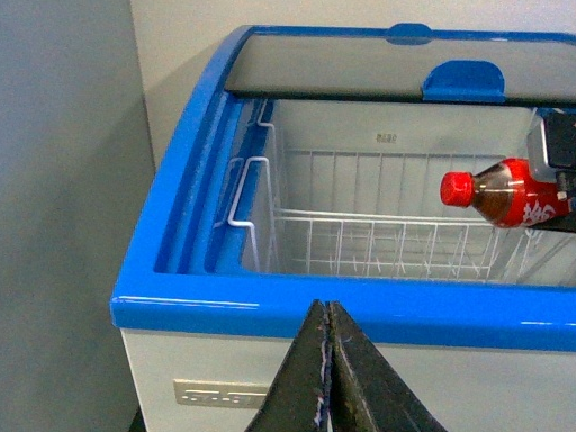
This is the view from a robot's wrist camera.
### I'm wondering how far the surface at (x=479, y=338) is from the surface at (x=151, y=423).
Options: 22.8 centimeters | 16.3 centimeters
22.8 centimeters

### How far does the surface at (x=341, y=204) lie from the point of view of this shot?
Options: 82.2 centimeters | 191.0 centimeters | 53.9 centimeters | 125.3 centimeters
82.2 centimeters

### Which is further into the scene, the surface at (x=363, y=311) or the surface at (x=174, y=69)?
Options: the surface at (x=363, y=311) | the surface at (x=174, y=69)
the surface at (x=174, y=69)

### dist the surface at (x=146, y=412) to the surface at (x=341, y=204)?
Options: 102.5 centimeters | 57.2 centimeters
57.2 centimeters

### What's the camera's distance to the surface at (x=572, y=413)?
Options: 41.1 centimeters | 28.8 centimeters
28.8 centimeters

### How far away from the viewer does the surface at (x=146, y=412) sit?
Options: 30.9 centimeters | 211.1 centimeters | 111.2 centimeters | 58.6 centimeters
30.9 centimeters

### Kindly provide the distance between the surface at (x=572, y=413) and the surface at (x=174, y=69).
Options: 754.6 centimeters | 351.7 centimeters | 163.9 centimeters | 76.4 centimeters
76.4 centimeters

